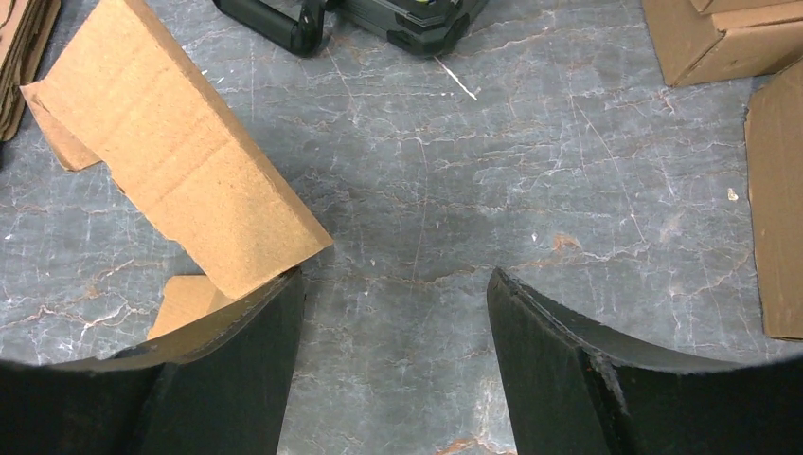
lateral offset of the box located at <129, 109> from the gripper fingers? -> Left by 3.0 in
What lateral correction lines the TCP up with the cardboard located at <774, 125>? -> Right by 10.2 in
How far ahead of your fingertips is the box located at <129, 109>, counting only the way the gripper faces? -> 0.7 in
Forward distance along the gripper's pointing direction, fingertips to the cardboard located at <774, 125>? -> 5.9 in
